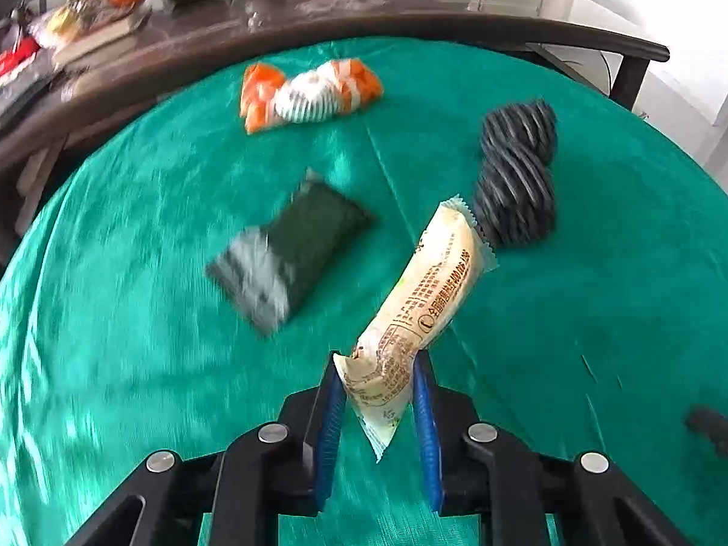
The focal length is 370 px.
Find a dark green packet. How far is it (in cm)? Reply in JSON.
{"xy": [290, 247], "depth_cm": 17.3}
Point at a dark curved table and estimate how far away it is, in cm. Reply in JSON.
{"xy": [380, 16], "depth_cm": 34.0}
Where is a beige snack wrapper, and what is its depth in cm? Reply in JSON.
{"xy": [429, 288], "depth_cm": 12.5}
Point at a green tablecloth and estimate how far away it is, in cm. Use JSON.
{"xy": [138, 355], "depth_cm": 15.0}
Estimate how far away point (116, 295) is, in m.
0.168
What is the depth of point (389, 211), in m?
0.206
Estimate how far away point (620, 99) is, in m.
0.606
